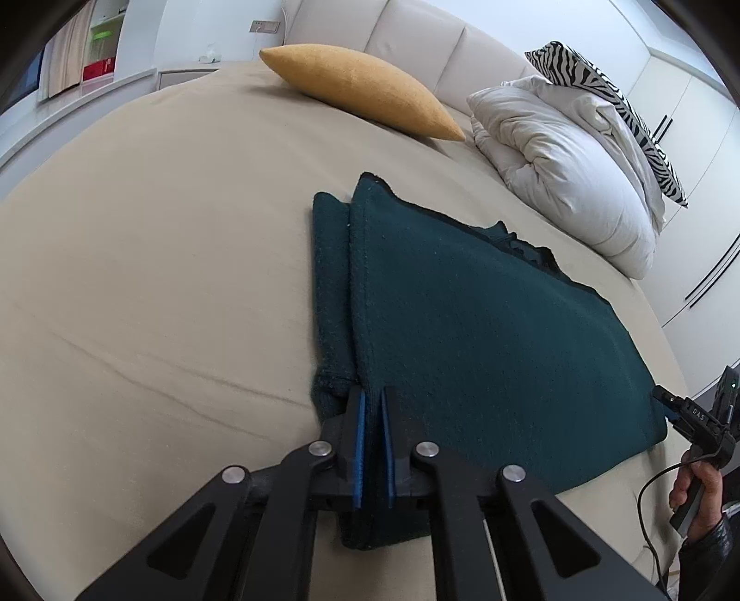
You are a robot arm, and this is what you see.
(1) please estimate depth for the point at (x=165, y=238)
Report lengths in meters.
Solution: About 0.139 meters from the camera.
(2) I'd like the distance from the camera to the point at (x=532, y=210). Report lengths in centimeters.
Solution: 48.0 centimeters.
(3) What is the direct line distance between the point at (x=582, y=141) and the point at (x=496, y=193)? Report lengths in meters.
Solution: That's roughly 0.287 meters.
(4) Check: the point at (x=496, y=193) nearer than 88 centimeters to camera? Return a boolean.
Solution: True
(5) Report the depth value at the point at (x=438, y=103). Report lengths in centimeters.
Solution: 44.1 centimeters.
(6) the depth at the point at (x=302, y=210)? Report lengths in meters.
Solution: That's 0.201 meters.
